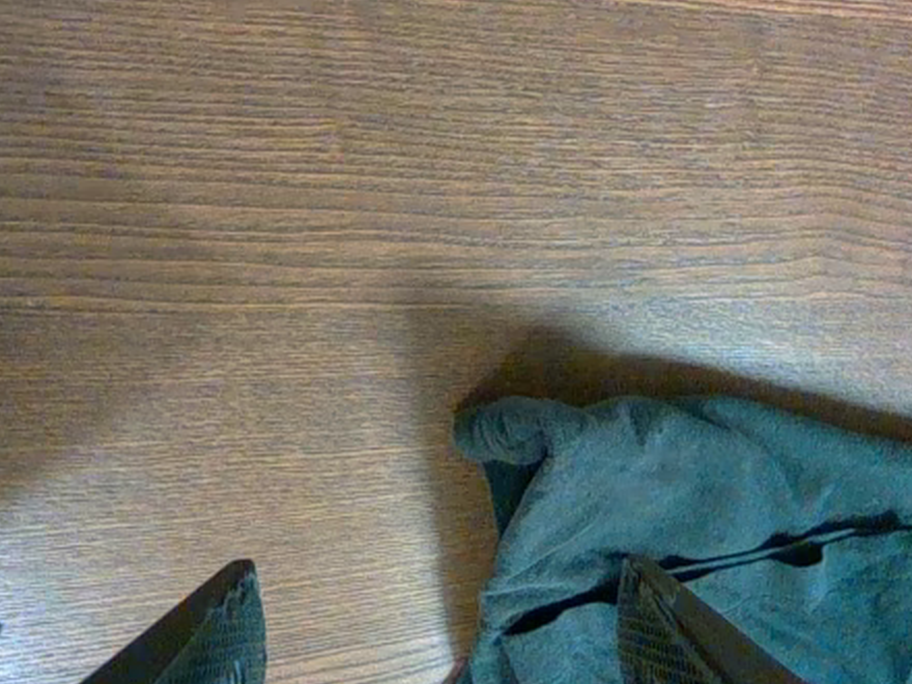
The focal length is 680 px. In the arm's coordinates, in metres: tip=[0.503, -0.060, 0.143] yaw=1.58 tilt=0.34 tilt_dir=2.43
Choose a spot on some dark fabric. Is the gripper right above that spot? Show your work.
Dark fabric: pixel (902, 562)
Spot straight below the gripper: (347, 366)
Error right in the image ≈ 0.239 m
Error up in the image ≈ -0.096 m
Image right, in the arm's axes = (cos(yaw), sin(yaw)) = (cos(1.58), sin(1.58)) = (-0.009, 1.000)
Image up, in the arm's axes = (-sin(yaw), cos(yaw)) = (-1.000, -0.009)
Move = error right · image right + error up · image up = 0.239 · (-0.009, 1.000) + (-0.096) · (-1.000, -0.009) = (0.094, 0.240) m
Goal = tip + move = (0.503, -0.060) + (0.094, 0.240) = (0.597, 0.180) m
Length of the move = √(0.094² + 0.240²) = 0.258 m
Lined up (within 0.02 m)? 0.258 ≥ 0.02, so no
